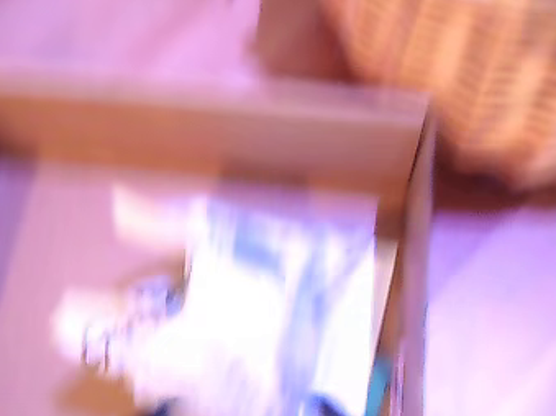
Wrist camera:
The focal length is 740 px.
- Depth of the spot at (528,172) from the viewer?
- It's roughly 12.6 in from the lens.
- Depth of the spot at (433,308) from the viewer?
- It's roughly 12.7 in from the lens.
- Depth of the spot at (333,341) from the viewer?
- It's roughly 12.3 in from the lens.
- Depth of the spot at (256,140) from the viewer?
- It's roughly 12.5 in from the lens.
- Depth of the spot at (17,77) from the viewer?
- It's roughly 12.0 in from the lens.
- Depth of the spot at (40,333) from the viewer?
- It's roughly 12.5 in from the lens.
